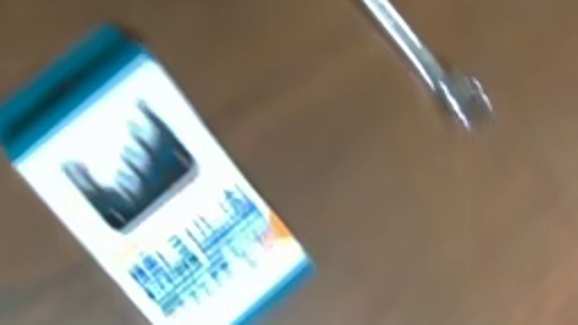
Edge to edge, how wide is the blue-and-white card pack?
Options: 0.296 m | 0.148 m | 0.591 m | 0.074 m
0.074 m

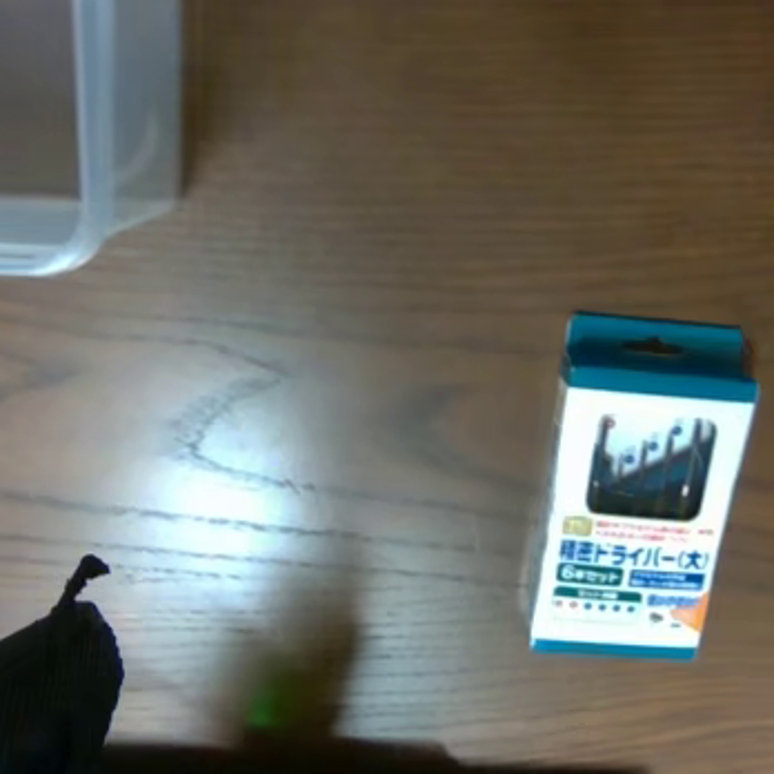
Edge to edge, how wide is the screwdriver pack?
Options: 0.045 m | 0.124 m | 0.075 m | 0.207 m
0.075 m

